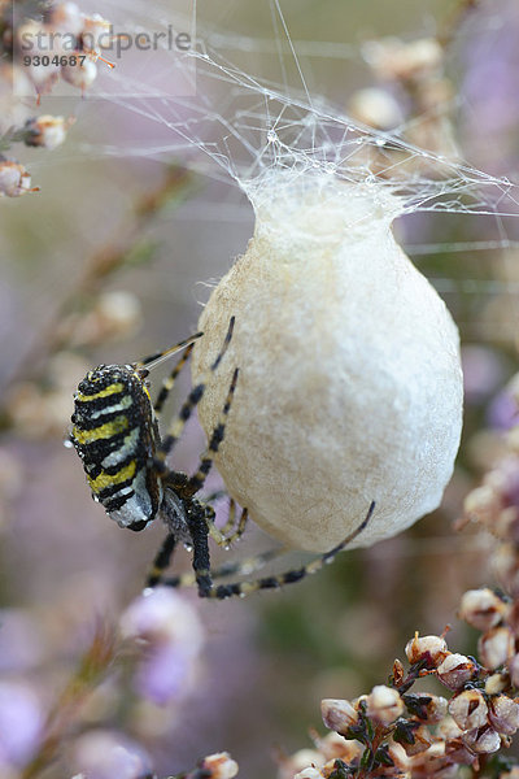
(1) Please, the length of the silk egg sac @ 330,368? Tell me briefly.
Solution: Somewhere around 22 mm.
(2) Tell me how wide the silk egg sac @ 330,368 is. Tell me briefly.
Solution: About 15 mm.
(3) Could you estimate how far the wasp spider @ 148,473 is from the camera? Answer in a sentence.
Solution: I'd say 85 mm.
